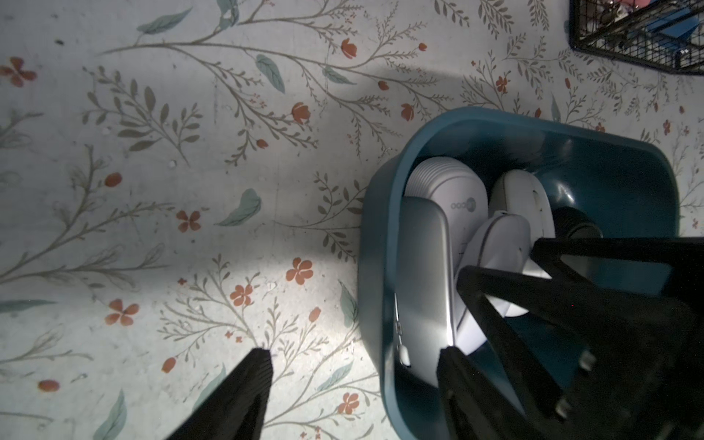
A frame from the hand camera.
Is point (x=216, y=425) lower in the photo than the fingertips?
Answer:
Yes.
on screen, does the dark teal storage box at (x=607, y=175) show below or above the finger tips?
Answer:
The dark teal storage box at (x=607, y=175) appears above the finger tips in the image.
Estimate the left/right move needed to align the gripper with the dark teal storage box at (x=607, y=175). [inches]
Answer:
To line the gripper up with the dark teal storage box at (x=607, y=175), it needs to move 8 in right.
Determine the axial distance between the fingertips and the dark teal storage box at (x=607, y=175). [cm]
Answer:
The forward offset of the dark teal storage box at (x=607, y=175) from the gripper's fingertips along the tool axis is 13 cm.
